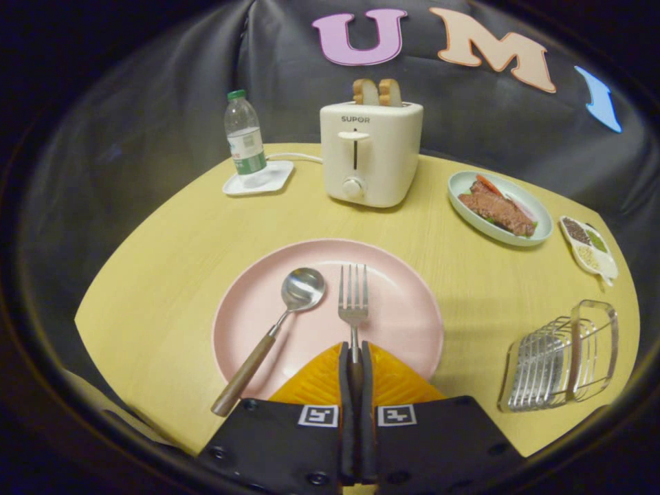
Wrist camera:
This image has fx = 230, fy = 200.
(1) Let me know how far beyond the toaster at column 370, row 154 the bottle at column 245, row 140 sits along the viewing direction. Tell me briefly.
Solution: By about 8.0 centimetres.
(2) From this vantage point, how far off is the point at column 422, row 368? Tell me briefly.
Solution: 14.8 centimetres, roughly.
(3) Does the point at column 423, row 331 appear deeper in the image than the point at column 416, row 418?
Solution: yes
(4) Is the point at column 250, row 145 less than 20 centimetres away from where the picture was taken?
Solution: no
